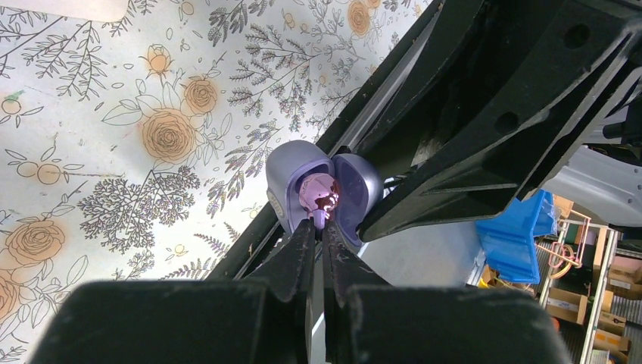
[INFO] the surface at (x=293, y=270) depth (cm): 9
[INFO] depth margin the surface at (x=235, y=231) over the surface at (x=620, y=81) (cm): 18
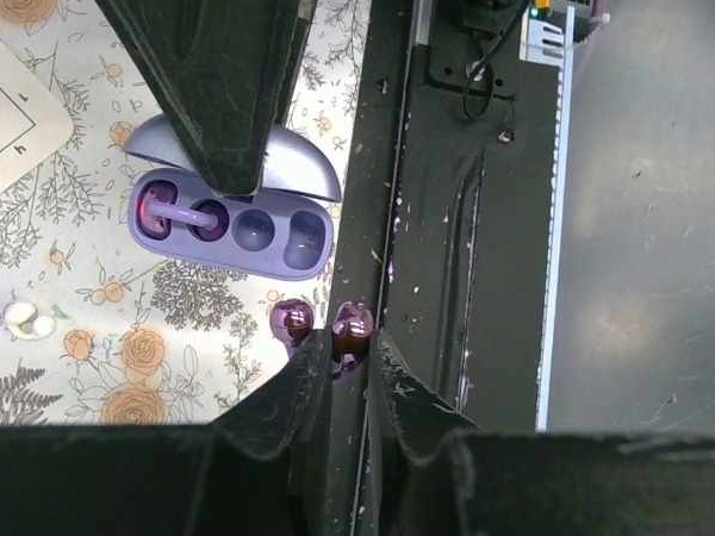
[INFO] the surface at (x=489, y=16) depth (cm): 39
[INFO] depth margin the surface at (x=23, y=388) over the surface at (x=287, y=43) (cm): 19
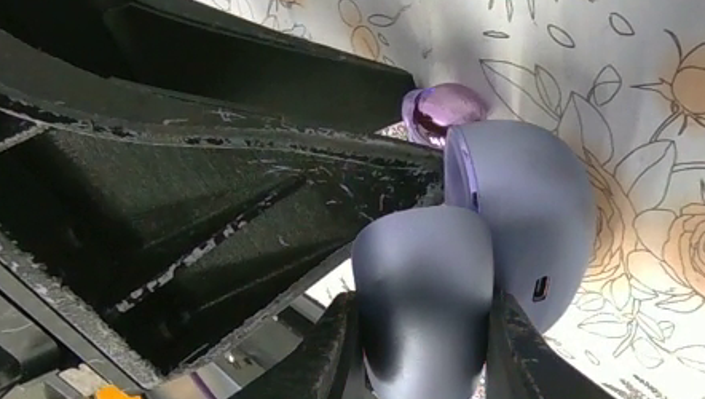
[INFO] the surface at (x=447, y=169) depth (cm): 14
[INFO] depth margin the surface at (x=98, y=7) over the surface at (x=35, y=276) (cm): 3
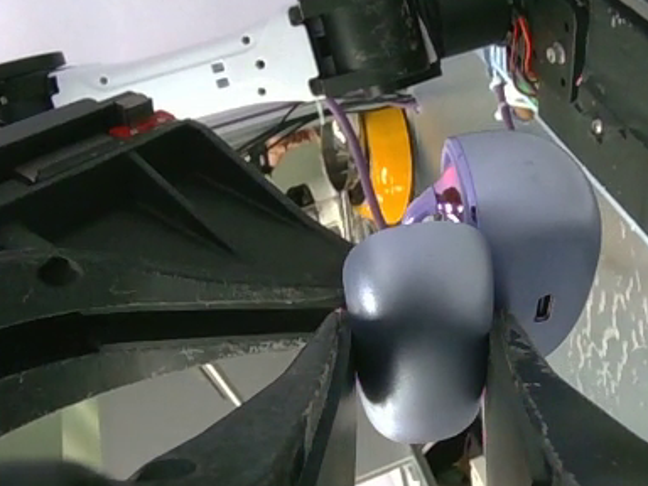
[INFO] the surface at (x=556, y=124) depth (cm): 50
[INFO] depth margin the surface at (x=262, y=91) over the surface at (x=463, y=225) (cm): 37
